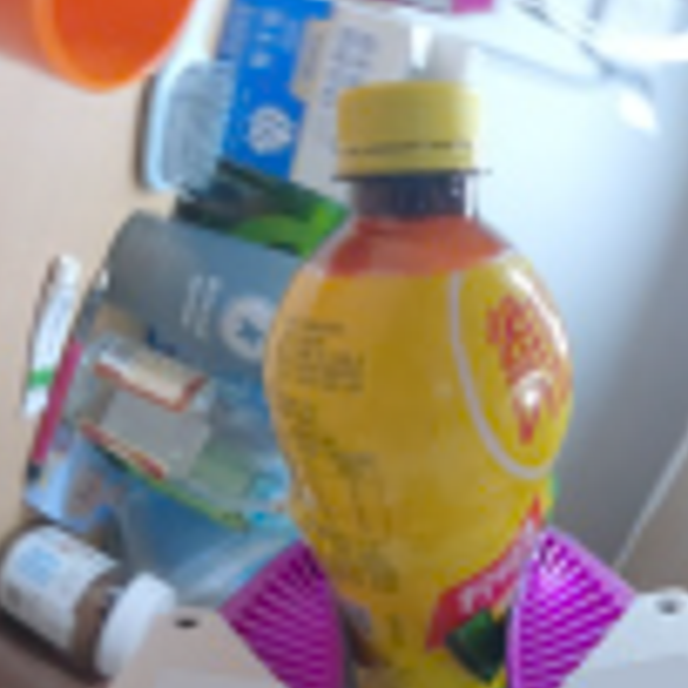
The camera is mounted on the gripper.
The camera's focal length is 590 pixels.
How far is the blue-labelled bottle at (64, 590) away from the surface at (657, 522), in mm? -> I'd say 514 millimeters.
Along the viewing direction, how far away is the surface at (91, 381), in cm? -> Estimated at 35.0 centimeters.
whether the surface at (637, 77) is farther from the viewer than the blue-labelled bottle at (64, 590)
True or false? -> True.
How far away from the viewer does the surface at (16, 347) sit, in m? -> About 0.284 meters.
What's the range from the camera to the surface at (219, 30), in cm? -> About 34.2 centimeters.
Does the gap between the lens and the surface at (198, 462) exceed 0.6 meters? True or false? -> False.
